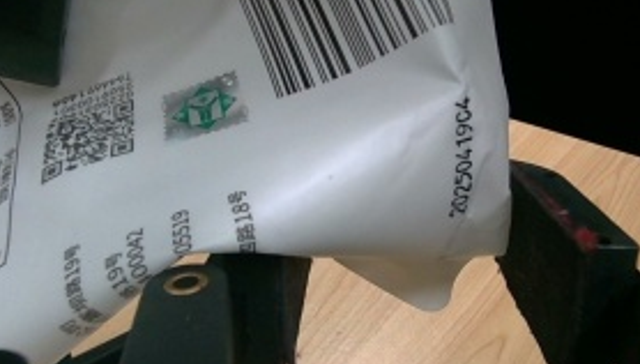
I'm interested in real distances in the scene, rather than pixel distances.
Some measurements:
How far from pixel (318, 35) is pixel (625, 286)? Tell me briefly.

Best guess: 5.5 cm.

Looking at this photo, what's the depth of pixel (21, 247)? Tell me briefly.

Roughly 7.3 cm.

How far off is pixel (318, 35) from whoever took this picture? Tell me briefly.

I'd estimate 7.2 cm.

How far off is pixel (625, 286) from whoever took this picture? Tell me briefly.

The camera is 6.6 cm from pixel (625, 286).

From where this photo was taken, how far away is pixel (332, 305)? Tell me briefly.

Somewhere near 25.1 cm.

Guess how far pixel (337, 176) is from the lens. Tell me briefly.

Depth: 6.6 cm.

Judge whether pixel (183, 19) lies more than 4 cm away from the camera.

Yes.

